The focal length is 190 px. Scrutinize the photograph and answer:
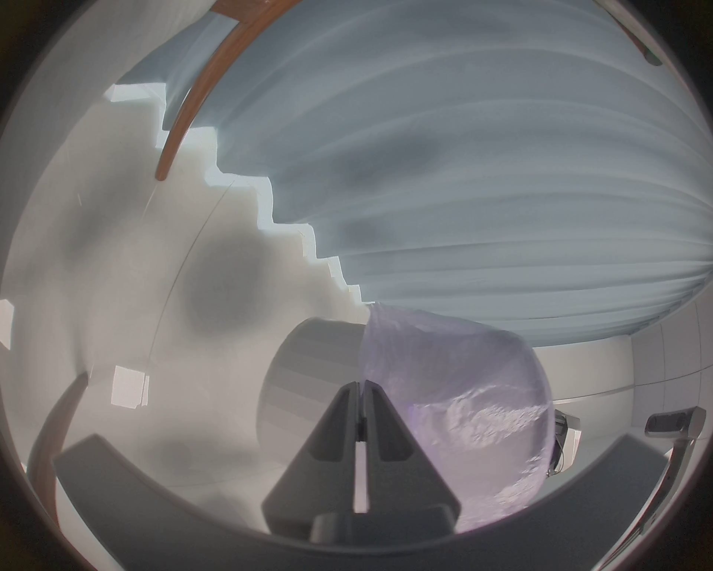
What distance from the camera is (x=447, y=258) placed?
605 millimetres

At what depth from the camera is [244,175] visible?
0.414 meters

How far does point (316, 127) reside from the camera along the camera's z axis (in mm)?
294

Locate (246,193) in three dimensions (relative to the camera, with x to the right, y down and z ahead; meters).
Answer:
(-0.316, -0.264, 0.472)

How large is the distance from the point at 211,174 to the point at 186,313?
0.343m

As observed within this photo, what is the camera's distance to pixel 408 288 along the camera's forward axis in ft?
2.695

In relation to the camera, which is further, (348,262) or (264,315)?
(348,262)

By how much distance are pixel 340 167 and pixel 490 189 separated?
35.6 cm

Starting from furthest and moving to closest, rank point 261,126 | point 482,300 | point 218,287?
point 482,300 > point 218,287 > point 261,126

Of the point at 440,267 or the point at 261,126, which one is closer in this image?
the point at 261,126

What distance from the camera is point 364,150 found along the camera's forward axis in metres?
0.327

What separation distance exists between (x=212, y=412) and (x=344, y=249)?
583mm

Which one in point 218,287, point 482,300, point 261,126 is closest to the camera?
point 261,126

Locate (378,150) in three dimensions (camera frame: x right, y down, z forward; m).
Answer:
(0.042, -0.257, 0.320)

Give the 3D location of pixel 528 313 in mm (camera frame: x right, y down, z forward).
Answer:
(915, 149, 813)

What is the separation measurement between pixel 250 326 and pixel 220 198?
0.350m

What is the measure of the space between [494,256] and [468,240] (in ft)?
0.547

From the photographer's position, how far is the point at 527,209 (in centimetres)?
36.3

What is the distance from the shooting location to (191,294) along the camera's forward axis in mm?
342

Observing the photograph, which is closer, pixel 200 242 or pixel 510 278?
pixel 200 242

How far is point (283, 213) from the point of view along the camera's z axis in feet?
1.551

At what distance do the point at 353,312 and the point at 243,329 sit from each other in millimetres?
639

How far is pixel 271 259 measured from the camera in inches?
22.23
